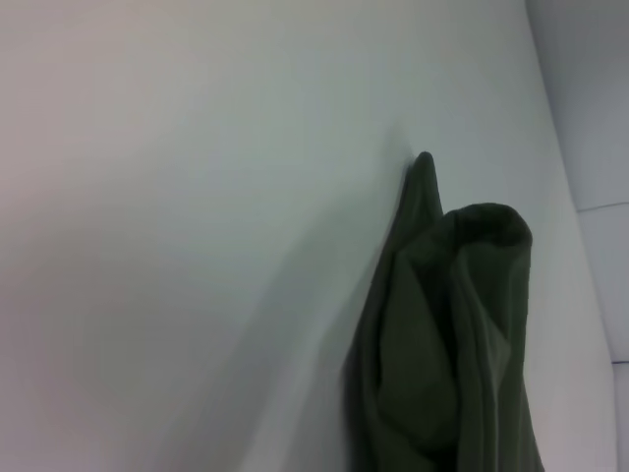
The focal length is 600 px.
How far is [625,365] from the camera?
1145 millimetres

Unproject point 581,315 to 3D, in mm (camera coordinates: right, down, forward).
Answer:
(390, 108, 861)

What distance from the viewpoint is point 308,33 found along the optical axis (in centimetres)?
24.1

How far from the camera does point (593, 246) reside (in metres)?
1.021

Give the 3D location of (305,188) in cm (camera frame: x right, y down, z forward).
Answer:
(-0.1, -1.9, 22.0)

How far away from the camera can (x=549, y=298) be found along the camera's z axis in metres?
0.652

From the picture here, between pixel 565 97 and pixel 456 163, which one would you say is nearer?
pixel 456 163

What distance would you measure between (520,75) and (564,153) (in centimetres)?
27.4

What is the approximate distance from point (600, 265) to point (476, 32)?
667 millimetres

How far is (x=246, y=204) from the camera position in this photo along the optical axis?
0.614ft

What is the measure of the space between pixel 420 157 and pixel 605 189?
74.1cm

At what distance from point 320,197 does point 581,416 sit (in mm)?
633

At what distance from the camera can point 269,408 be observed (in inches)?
7.22

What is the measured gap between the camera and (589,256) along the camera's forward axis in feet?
3.398

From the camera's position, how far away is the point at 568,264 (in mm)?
824

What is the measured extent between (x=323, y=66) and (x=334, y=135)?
0.029 meters

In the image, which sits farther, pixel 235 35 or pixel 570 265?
pixel 570 265

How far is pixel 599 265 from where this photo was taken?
1042 millimetres

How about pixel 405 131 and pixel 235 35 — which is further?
pixel 405 131

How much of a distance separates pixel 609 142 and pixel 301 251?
83.7 centimetres

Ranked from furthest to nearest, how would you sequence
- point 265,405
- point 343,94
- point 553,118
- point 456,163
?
point 553,118, point 456,163, point 343,94, point 265,405

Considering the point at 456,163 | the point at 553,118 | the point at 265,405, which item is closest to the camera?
the point at 265,405

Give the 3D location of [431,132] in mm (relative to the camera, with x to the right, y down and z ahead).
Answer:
(76, -66, 369)
